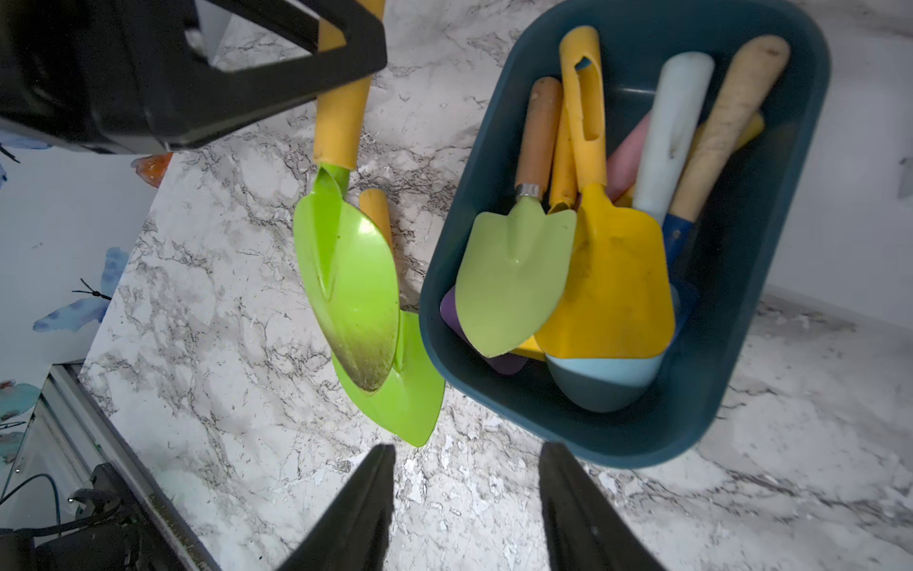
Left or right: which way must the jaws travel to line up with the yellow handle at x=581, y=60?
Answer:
Right.
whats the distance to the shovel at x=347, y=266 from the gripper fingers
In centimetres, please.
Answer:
10.2 cm.
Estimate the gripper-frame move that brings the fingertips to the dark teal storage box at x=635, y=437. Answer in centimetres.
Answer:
9.4 cm to the right, then 5.7 cm down, then 5.7 cm forward.
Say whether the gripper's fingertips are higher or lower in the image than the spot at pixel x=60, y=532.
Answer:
Higher.
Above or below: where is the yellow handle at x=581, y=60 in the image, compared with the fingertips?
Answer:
Above.
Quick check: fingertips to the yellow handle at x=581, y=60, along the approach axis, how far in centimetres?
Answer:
18.8 cm.
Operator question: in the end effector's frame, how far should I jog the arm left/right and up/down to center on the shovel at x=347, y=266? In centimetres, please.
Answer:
5.6 cm to the left, then 2.4 cm up.
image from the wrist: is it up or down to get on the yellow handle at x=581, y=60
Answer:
Up.
